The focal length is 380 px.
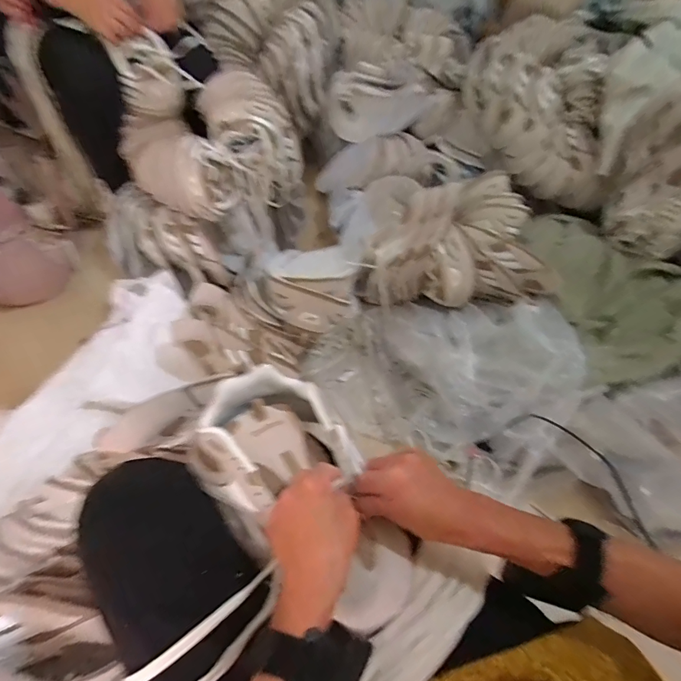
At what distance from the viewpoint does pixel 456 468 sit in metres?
0.735

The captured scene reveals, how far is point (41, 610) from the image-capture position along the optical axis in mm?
428

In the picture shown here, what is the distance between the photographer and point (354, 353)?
0.849 m

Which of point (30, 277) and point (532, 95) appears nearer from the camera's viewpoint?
point (30, 277)

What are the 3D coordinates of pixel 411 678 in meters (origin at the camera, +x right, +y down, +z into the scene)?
(0.055, 0.266, 0.301)

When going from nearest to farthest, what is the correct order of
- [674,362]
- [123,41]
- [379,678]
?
[379,678]
[123,41]
[674,362]

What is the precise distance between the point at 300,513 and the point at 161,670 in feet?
0.511

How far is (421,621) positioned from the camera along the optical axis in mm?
318

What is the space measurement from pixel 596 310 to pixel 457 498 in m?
0.789

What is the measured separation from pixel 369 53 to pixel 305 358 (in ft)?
3.467

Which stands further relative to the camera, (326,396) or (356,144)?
(356,144)

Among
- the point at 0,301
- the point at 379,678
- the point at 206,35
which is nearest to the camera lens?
the point at 379,678

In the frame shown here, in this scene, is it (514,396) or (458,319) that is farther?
(458,319)

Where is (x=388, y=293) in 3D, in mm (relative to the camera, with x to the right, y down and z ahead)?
(101, -98, 800)

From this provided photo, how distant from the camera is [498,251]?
769mm

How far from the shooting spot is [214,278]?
0.864 metres

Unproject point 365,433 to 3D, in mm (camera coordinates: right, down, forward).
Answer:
(51, 189, 777)

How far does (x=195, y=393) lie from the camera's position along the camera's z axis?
1.646 feet

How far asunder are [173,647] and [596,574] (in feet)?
1.098

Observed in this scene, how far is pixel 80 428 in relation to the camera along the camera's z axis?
2.196ft

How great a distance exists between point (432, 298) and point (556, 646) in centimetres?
58.0

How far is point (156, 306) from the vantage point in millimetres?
779

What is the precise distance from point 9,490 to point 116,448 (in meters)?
0.299
